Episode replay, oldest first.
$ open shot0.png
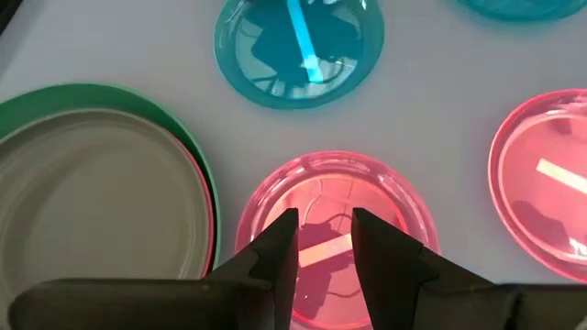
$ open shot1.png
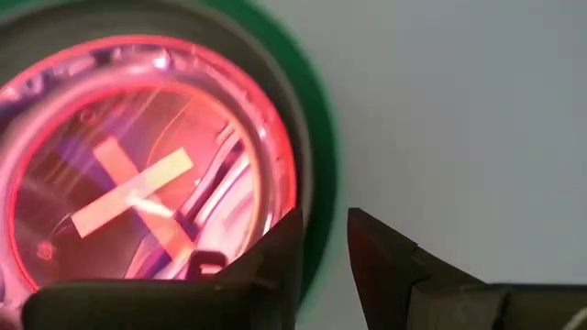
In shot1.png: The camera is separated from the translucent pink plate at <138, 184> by 133 mm.
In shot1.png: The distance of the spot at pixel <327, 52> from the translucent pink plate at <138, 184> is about 137 mm.
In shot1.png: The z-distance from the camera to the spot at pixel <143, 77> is 143 mm.
